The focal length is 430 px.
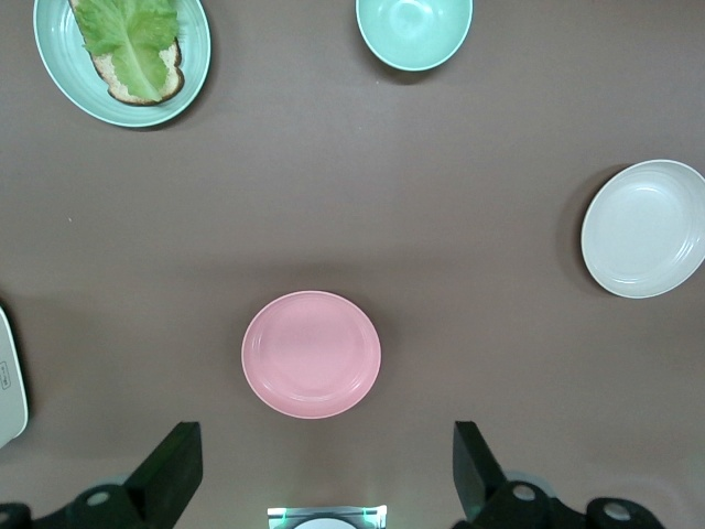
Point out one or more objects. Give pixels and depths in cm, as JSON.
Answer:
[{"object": "pink plate", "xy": [313, 354], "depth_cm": 63.3}]

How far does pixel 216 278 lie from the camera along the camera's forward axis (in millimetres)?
600

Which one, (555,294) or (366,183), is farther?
(555,294)

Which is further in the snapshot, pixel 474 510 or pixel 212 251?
pixel 212 251

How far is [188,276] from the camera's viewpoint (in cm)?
59.7

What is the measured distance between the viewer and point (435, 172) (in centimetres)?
58.1

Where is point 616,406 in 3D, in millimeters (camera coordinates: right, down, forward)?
(423, 222, 688)

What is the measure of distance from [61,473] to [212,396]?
0.274 metres

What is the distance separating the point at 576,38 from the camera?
0.548 meters

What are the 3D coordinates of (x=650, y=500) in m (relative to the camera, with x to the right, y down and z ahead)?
(0.514, 0.404, 0.739)

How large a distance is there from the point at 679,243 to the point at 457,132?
0.370 metres

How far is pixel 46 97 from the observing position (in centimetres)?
53.0

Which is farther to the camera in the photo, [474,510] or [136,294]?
[136,294]

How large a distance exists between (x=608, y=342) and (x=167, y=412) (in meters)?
0.688

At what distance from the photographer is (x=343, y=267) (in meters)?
0.607

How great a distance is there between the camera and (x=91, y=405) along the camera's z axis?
2.088 feet

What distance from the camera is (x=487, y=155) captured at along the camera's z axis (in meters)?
0.580

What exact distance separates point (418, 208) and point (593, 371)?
387 millimetres
